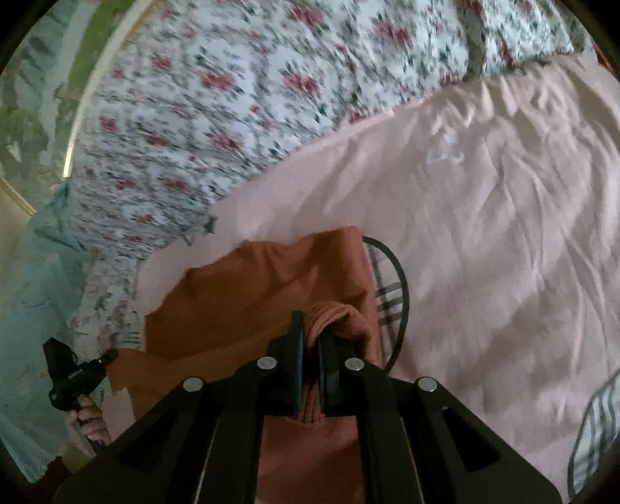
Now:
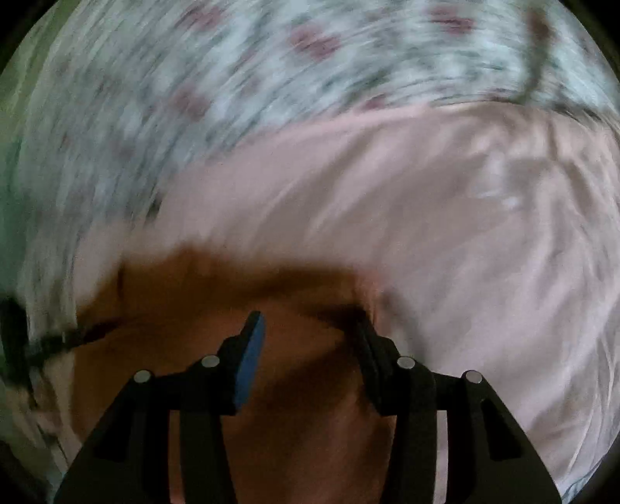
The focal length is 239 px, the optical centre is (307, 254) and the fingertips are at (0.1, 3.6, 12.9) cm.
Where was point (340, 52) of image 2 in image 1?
[322, 85]
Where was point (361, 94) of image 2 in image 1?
[347, 111]
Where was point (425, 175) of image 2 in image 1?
[398, 157]
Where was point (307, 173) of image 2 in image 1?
[320, 176]
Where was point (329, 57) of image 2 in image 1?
[316, 91]
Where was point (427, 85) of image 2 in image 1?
[393, 90]
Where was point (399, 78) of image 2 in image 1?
[371, 91]
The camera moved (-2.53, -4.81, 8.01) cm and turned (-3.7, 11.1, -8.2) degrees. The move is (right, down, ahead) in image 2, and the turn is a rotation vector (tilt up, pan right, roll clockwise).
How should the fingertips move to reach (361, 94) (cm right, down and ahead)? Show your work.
In image 1: (347, 111)
Lens distortion: large, but it has little effect on this depth
Without the rotation = (347, 111) rotated by (3.7, -11.1, 8.2) degrees = (323, 97)
Disparity in x = 323 - 361 = -38 px
Pixels from centre = 323 - 307 = 16 px
Depth = (focal length × move right - pixels from centre × move ahead) / disparity = (239 × (-2.53) - 16 × 8.01) / (-38) = (-604.67 - 128.16) / (-38) = -732.83 / (-38) = 19.3 cm
Right of the camera ≈ 5.3 cm
Down from the camera ≈ -15.8 cm
From the fingertips = (right, down, depth) - fingertips = (5.3, -15.8, 19.3) - (0.1, 3.6, 12.9) = (5.2, -19.4, 6.4) cm
Between the fingers? no
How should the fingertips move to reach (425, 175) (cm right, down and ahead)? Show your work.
In image 1: (398, 157)
Lens distortion: large, but it has little effect on this depth
Without the rotation = (398, 157) rotated by (3.7, -11.1, 8.2) degrees = (363, 155)
Disparity in x = 363 - 425 = -62 px
Pixels from centre = 363 - 307 = 56 px
Depth = (focal length × move right - pixels from centre × move ahead) / disparity = (239 × (-2.53) - 56 × 8.01) / (-62) = (-604.67 - 448.56) / (-62) = -1053.23 / (-62) = 17.0 cm
Right of the camera ≈ 9.6 cm
Down from the camera ≈ -6.4 cm
From the fingertips = (right, down, depth) - fingertips = (9.6, -6.4, 17.0) - (0.1, 3.6, 12.9) = (9.5, -10.0, 4.1) cm
Between the fingers? no
